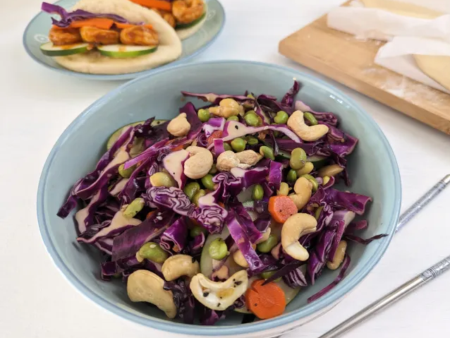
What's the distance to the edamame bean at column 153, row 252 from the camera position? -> 0.273 m
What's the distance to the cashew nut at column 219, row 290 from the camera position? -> 0.257 m
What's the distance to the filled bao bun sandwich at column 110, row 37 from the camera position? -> 0.416 m
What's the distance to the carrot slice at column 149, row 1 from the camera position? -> 0.464 m
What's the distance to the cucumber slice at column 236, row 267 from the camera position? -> 0.275 m
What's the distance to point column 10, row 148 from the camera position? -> 0.377 m
